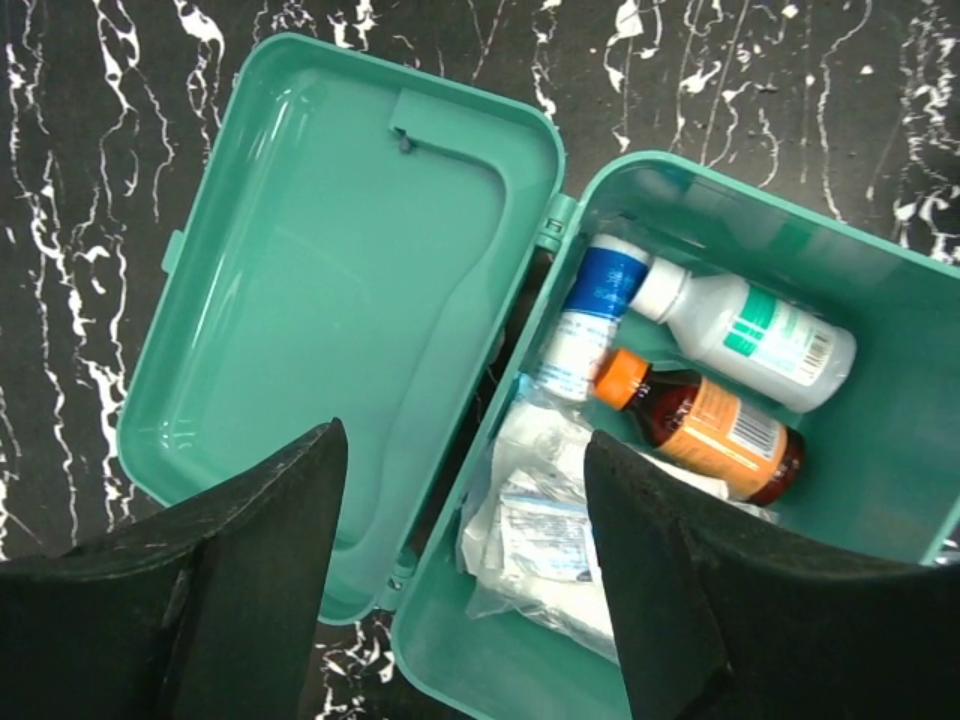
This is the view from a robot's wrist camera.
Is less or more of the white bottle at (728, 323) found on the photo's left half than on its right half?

less

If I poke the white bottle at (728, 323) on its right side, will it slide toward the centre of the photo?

yes

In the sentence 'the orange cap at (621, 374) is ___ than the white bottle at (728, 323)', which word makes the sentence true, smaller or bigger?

smaller

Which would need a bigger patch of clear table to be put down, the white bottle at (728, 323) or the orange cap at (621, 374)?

the white bottle

